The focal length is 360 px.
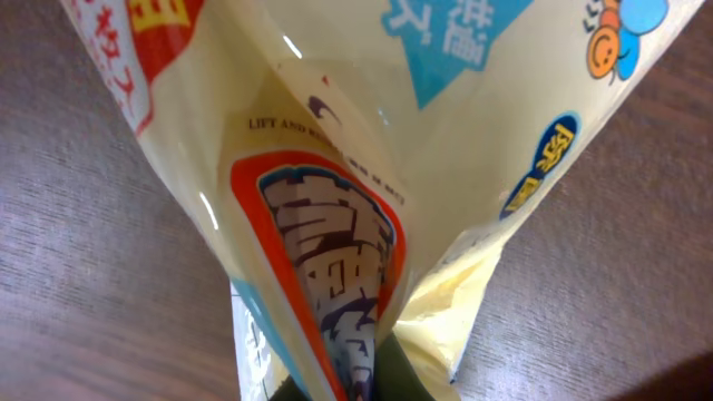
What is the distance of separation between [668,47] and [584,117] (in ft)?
0.09

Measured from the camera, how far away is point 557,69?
0.10m

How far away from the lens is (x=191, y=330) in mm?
131

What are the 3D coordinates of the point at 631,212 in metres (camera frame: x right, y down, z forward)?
(0.086, 0.004, 0.111)

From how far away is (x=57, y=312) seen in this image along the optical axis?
0.13 meters

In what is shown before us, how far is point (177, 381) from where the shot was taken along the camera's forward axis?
0.14m

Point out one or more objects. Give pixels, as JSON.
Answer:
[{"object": "snack bag", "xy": [335, 134]}]

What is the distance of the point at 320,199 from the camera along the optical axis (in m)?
0.07

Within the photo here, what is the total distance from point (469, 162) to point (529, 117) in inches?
0.83

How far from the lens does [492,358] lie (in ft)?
0.42

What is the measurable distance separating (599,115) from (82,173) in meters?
0.16

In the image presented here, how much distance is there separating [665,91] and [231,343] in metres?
0.16

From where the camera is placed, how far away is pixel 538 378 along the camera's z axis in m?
0.13

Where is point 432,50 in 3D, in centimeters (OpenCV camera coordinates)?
(2.2, -4.1, 9.8)

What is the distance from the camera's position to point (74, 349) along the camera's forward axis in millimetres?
136

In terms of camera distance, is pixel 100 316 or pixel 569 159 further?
pixel 100 316

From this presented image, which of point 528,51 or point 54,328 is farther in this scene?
point 54,328
